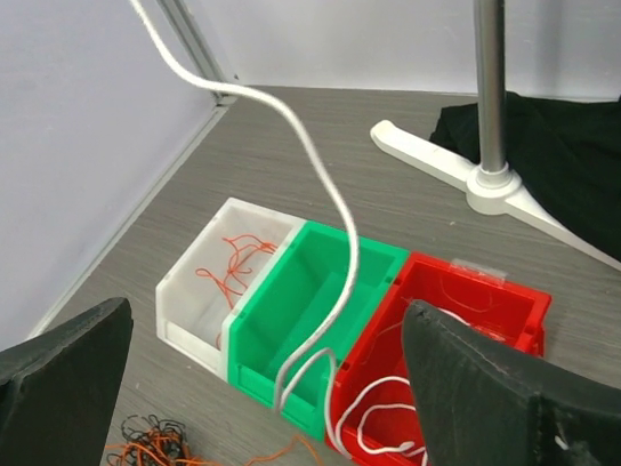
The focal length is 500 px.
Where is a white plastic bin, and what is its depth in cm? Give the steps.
Location: (195, 307)
Edge pixels: (182, 352), (254, 205)
Size in pixels = √((254 − 182)² + (352 − 205)²) = 164 px
Actual size ≈ 18.4 cm
Distance = focal length × actual size ÷ size in pixels = 500 × 18.4 ÷ 164 = 56.1 cm
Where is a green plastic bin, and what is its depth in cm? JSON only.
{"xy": [293, 298], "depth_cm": 52.6}
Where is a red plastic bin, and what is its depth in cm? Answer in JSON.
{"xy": [501, 307], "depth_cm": 41.0}
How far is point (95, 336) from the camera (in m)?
0.121
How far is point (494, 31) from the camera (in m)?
0.396
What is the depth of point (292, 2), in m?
0.723
